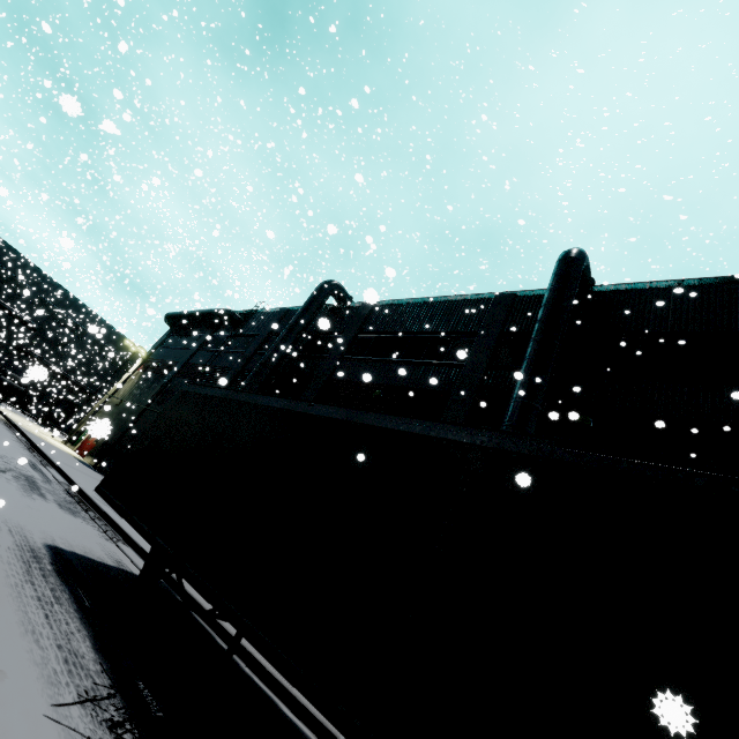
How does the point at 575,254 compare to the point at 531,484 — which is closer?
the point at 531,484

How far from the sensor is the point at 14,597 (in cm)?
477

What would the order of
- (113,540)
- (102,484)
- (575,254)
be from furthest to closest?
(575,254), (113,540), (102,484)

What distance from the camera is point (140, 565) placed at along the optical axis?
9141 millimetres

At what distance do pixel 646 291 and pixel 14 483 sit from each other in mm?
21226

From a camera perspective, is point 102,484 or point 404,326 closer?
point 102,484

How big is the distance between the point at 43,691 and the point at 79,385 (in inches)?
2336

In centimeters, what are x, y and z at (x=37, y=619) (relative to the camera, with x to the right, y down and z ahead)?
(-412, 310, 458)

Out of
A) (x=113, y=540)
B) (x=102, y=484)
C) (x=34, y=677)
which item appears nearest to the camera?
(x=34, y=677)

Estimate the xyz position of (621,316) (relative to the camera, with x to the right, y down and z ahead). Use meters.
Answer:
(9.05, -1.88, 13.25)

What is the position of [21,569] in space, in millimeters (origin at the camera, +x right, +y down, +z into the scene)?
(-5281, 3039, 5605)

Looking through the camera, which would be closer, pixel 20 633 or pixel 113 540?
pixel 20 633

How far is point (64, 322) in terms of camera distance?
49938mm

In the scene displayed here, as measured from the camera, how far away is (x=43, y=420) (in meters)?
44.0

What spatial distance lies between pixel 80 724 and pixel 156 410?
25465mm

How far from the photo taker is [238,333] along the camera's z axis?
28.3 metres

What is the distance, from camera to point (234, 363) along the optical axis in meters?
25.3

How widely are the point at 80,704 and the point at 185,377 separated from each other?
26629 mm

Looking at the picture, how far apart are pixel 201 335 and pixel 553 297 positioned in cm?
2829

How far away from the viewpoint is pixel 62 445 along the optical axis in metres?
28.7

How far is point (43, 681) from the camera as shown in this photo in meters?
3.60

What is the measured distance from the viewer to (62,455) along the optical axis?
845 inches

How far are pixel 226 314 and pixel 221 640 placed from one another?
25243 mm
